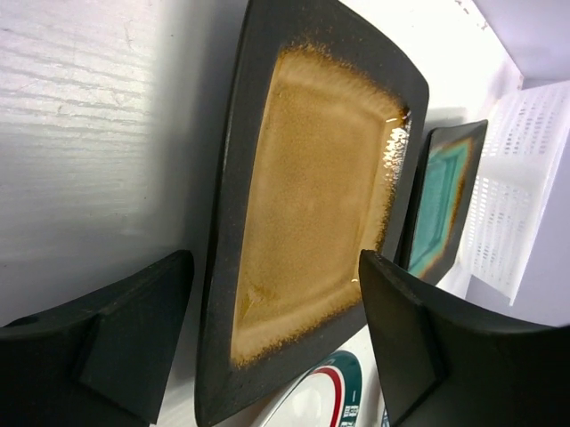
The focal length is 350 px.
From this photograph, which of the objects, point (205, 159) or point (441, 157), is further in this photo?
point (441, 157)

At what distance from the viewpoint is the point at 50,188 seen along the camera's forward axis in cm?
10.2

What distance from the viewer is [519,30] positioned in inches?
16.85

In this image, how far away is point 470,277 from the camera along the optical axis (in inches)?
27.46

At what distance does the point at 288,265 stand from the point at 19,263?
0.398 feet

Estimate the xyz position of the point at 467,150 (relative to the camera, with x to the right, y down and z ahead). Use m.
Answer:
(0.204, -0.076, 0.392)

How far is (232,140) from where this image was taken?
0.129m

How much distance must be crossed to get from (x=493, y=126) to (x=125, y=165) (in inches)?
21.68

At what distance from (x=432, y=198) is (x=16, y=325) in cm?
35.0

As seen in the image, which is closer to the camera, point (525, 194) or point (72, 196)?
point (72, 196)

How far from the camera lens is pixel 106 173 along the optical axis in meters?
0.114

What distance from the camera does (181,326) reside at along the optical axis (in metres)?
0.137

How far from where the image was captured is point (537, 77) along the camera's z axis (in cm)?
60.6

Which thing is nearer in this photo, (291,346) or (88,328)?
(88,328)

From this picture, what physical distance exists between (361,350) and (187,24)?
0.293m

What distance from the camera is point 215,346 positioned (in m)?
0.148

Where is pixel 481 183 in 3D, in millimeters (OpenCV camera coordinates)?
(270, -48, 480)
